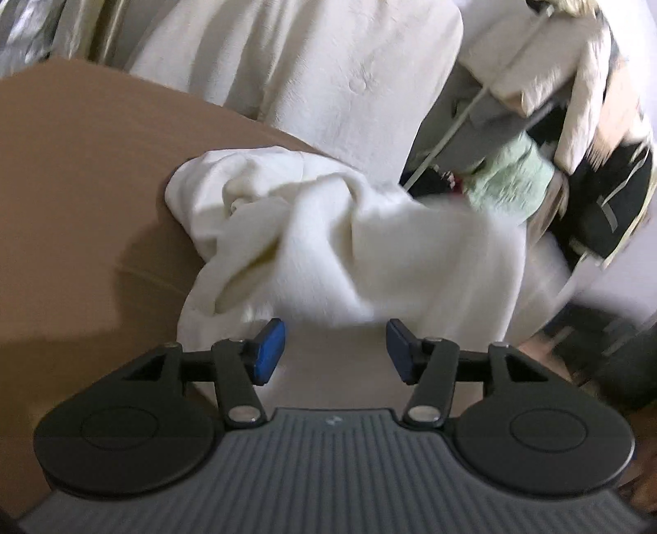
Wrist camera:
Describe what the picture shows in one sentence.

A black gripper with two blue-tipped fingers faces a crumpled white cloth beside a flat brown surface, with clothes hanging in the background.

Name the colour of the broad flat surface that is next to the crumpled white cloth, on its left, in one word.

Brown

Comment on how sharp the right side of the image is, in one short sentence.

The right side is blurred, apparently by motion.

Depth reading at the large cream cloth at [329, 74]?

24.1in

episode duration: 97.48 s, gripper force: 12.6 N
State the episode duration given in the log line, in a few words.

97.48 s

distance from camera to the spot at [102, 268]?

7.9in

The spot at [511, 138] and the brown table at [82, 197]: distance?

44.4in

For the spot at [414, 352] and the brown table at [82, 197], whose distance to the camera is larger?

The brown table at [82, 197]

